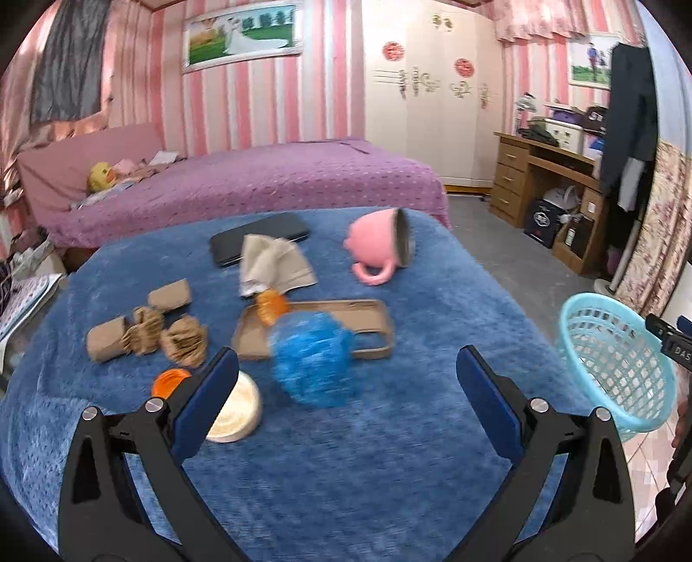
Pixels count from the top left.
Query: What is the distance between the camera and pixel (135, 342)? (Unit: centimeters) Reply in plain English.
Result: From the lens, pixel (135, 342) is about 21 cm away.
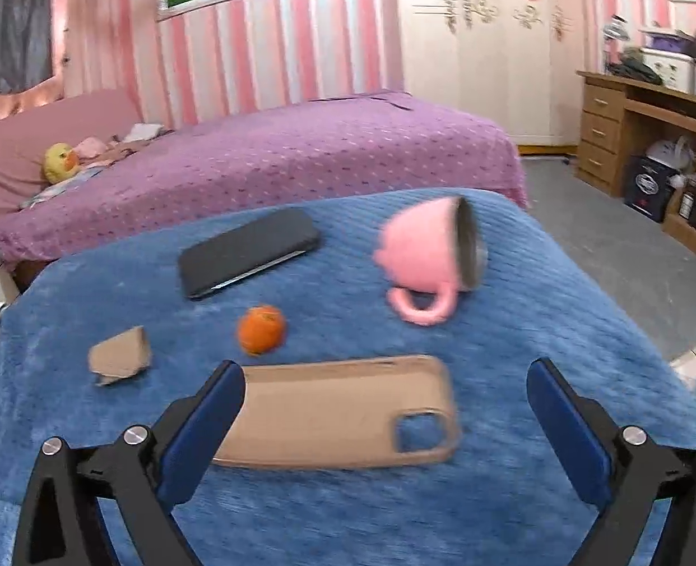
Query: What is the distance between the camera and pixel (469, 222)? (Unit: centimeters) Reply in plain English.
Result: From the lens, pixel (469, 222) is about 29 cm away.
